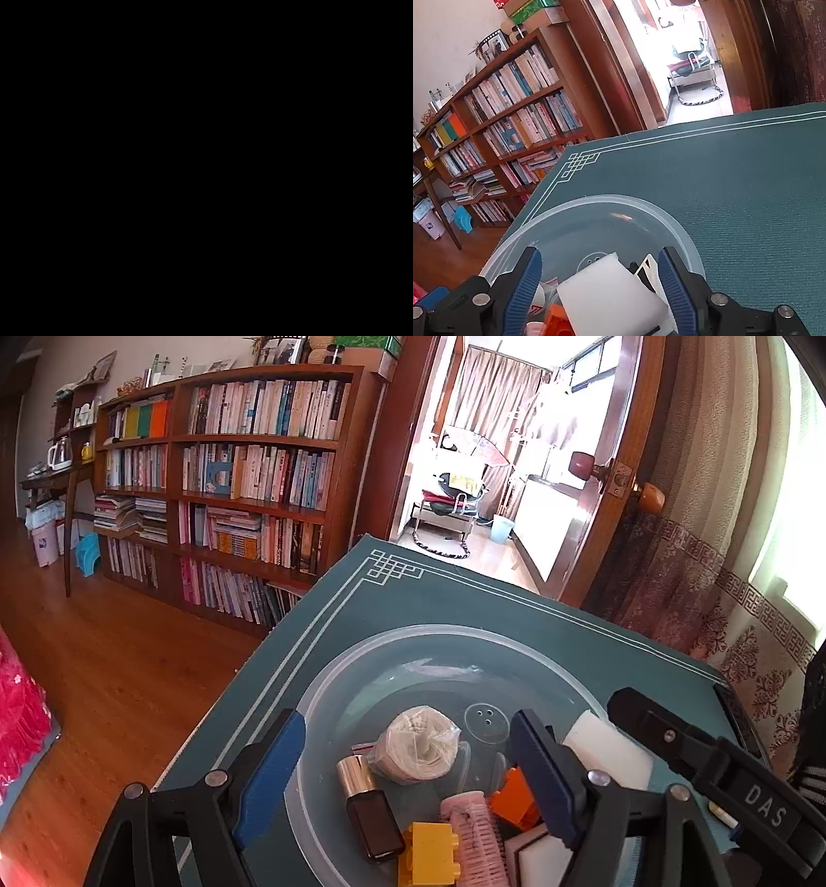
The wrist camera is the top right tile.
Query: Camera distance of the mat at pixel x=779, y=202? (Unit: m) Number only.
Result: 0.189
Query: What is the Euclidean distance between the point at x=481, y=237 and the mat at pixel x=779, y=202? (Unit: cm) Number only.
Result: 221.7
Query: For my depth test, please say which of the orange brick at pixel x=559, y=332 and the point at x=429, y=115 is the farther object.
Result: point at x=429, y=115
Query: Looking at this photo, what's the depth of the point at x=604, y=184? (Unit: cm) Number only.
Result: 33.7
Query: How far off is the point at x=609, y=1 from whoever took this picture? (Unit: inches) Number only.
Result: 70.1
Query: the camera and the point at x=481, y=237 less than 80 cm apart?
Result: No.
